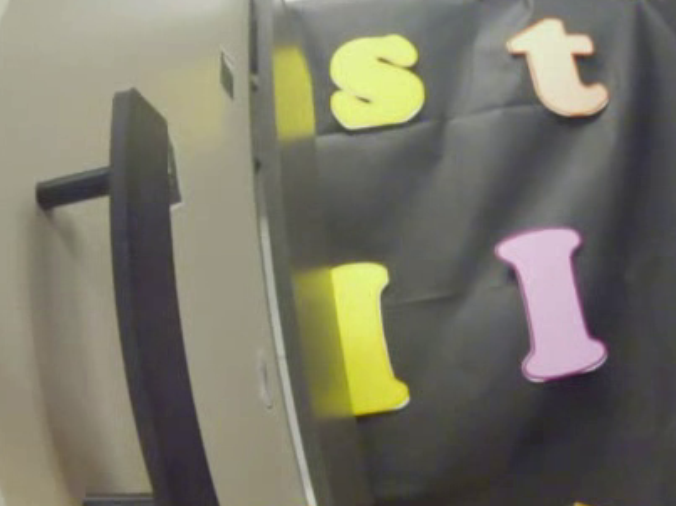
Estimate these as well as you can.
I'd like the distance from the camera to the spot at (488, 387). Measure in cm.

87.2

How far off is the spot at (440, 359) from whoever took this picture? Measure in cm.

90.3

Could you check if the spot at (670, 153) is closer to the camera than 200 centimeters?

Yes

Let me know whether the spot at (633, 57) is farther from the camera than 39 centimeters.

Yes

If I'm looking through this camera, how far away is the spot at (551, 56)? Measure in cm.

100.5

